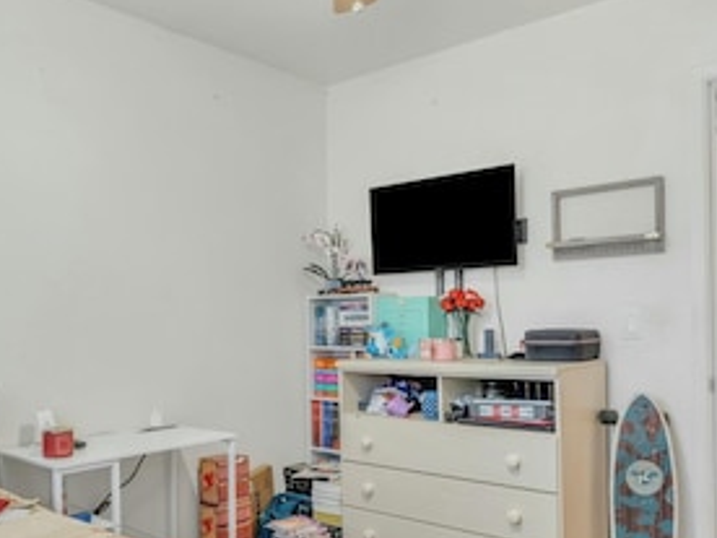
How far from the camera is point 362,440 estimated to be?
317 cm

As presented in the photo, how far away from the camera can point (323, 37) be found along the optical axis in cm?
341

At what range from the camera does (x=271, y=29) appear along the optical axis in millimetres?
3273

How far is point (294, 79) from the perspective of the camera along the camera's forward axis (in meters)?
3.89

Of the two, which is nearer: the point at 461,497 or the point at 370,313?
the point at 461,497

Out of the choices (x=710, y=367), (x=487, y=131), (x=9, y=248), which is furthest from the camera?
(x=487, y=131)

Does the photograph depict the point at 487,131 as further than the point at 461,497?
Yes

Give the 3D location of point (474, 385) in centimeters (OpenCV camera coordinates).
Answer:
(47, 51, 318)

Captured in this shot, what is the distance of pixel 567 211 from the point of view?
330cm

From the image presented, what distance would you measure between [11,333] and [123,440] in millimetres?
586

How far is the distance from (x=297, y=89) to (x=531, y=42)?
45.8 inches

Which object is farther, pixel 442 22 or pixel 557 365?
pixel 442 22

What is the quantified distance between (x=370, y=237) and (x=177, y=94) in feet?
4.02

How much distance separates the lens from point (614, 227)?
3183mm

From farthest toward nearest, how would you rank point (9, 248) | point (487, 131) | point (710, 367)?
1. point (487, 131)
2. point (710, 367)
3. point (9, 248)

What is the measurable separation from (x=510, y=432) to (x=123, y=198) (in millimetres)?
1802

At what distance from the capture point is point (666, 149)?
311cm

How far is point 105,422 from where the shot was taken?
275 centimetres

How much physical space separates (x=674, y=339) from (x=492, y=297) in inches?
29.6

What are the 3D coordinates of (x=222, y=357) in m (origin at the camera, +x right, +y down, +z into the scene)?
(-0.66, 0.42, 3.34)

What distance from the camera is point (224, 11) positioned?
10.0 ft

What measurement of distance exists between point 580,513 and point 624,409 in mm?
490

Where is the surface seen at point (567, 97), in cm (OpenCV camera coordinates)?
(85, -71, 334)
